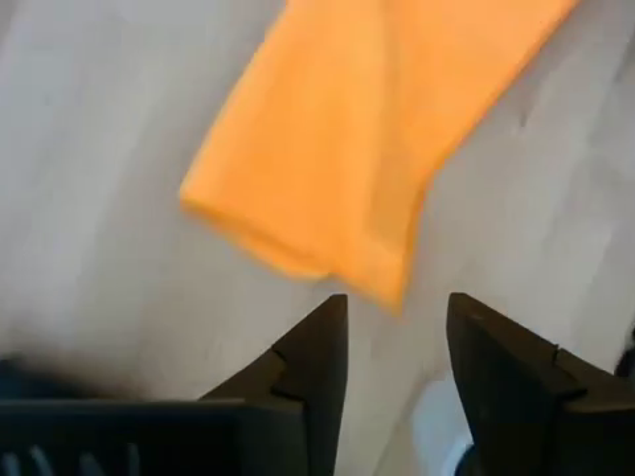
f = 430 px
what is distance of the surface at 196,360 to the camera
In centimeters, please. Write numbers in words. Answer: twenty-nine centimetres
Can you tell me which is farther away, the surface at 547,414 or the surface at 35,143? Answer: the surface at 35,143
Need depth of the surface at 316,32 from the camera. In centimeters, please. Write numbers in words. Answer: twenty-seven centimetres
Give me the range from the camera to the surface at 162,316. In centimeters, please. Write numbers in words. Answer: twenty-nine centimetres
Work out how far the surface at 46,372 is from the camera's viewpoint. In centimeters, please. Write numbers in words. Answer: twenty-nine centimetres
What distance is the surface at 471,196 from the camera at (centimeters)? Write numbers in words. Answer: twenty-nine centimetres
